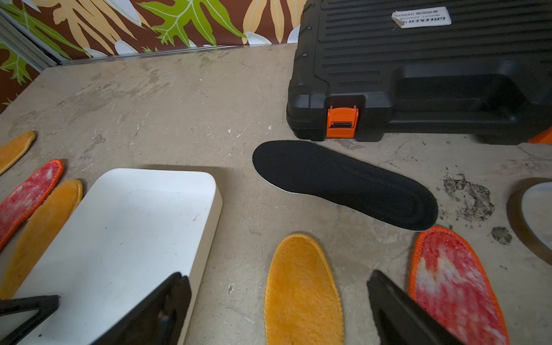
Q1. What distance is point (185, 11) from the camera at?
A) 43 centimeters
B) 68 centimeters
C) 17 centimeters
D) 27 centimeters
A1. A)

Q2. How far do you reckon point (442, 304) is from point (76, 50)?
A) 187 centimeters
B) 95 centimeters
A2. B)

Q3. Guess how far point (69, 229) is from the lens.
A) 14 centimeters
B) 24 centimeters
A3. B)

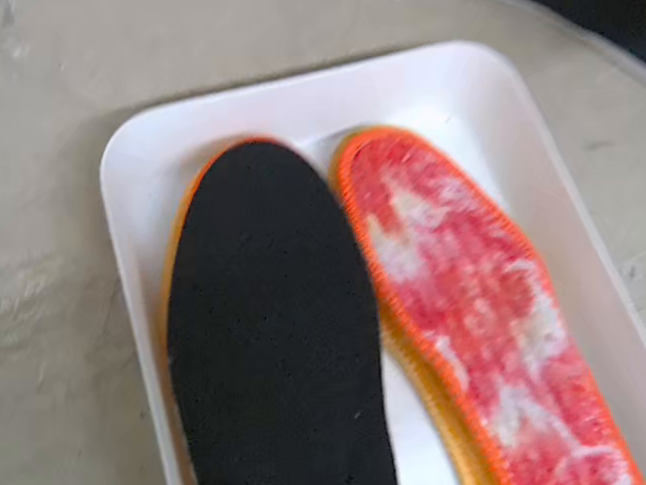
Q4. What distance is point (109, 452) from the camera at?
A) 26 centimeters
B) 14 centimeters
A4. A)

Q5. How far do you reckon point (109, 452) is from point (399, 356)?
A) 52 centimeters
B) 109 centimeters
C) 12 centimeters
D) 25 centimeters
A5. C)

Q6. Guess how far point (399, 356) is from the lens.
A) 56 centimeters
B) 114 centimeters
C) 14 centimeters
D) 28 centimeters
A6. D)

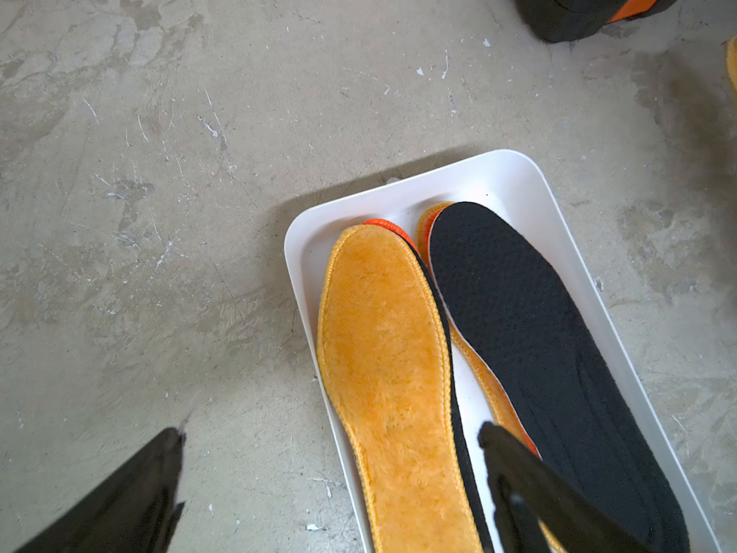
Q7. What distance is point (54, 187) from the camera at?
A) 98 centimeters
B) 60 centimeters
C) 37 centimeters
D) 23 centimeters
A7. D)

Q8. How far do you reckon point (210, 308) is from point (54, 187)?
A) 8 centimeters
B) 17 centimeters
A8. B)

Q9. Guess how far point (617, 427) is from the lens.
A) 21 centimeters
B) 106 centimeters
C) 62 centimeters
D) 36 centimeters
A9. A)

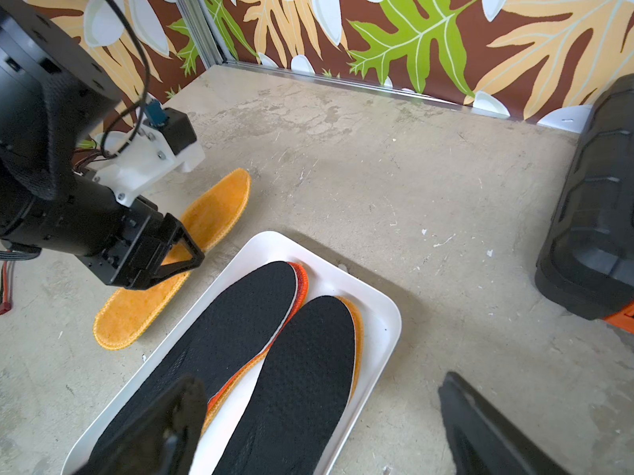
Q10. What distance is point (54, 96) from the camera at?
A) 14 centimeters
B) 63 centimeters
C) 23 centimeters
D) 38 centimeters
A10. A)

Q11. How far do you reckon point (450, 56) is from point (560, 47)?
A) 13 centimeters
B) 25 centimeters
C) 47 centimeters
D) 7 centimeters
A11. A)

Q12. Guess how far point (485, 142) is from the lens.
A) 215 centimeters
B) 38 centimeters
C) 68 centimeters
D) 121 centimeters
A12. B)

